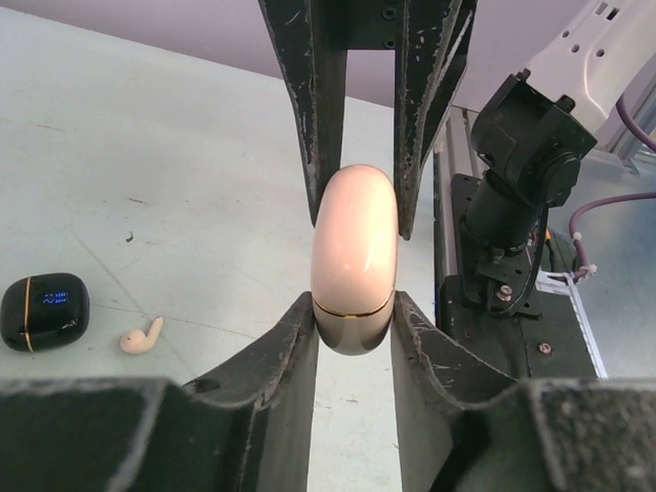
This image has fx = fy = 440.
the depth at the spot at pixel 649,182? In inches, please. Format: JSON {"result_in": 23.5}
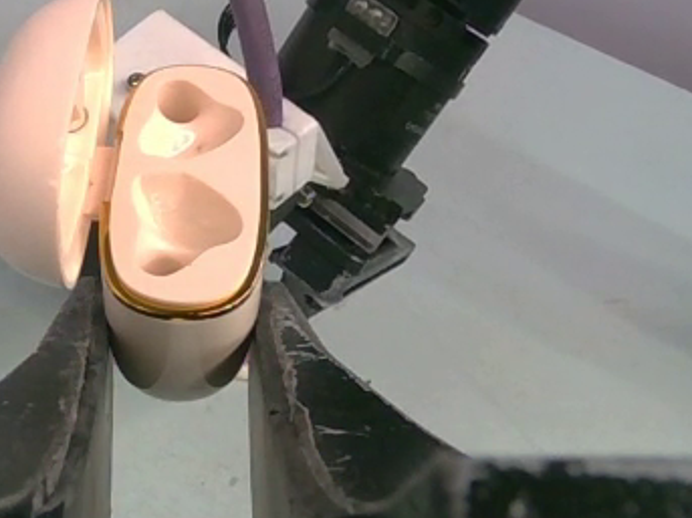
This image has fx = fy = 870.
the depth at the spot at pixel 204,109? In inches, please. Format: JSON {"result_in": 5.2}
